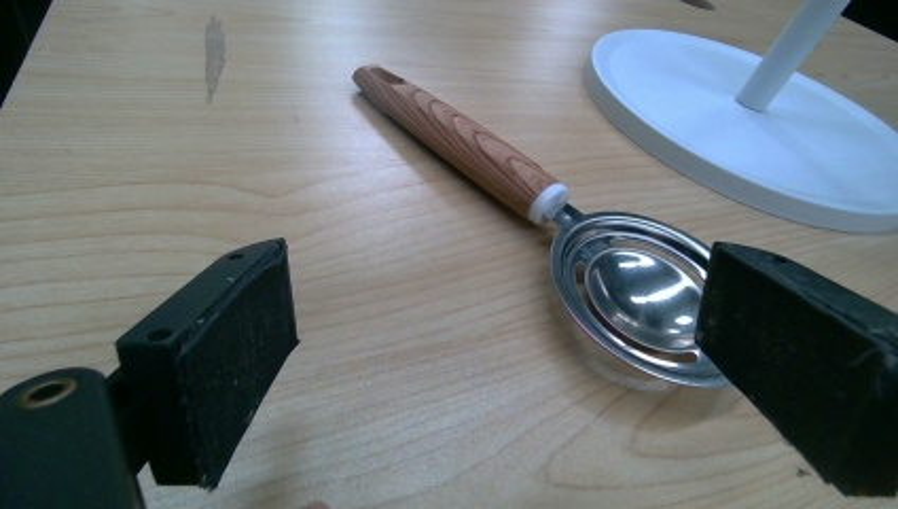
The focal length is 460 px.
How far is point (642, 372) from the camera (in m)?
0.144
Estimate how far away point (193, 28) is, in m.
0.240
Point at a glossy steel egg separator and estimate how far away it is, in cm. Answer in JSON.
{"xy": [627, 261], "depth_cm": 15.9}
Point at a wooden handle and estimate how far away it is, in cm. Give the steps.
Position in the image: (473, 149)
Edge pixels: (444, 158), (472, 120)
Apparent size = √((472 − 444)² + (158 − 120)²) = 47 px
Actual size ≈ 1.9 cm
Distance = focal length × actual size / apparent size = 460 × 1.9 / 47 = 18.6 cm
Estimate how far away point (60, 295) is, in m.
0.125
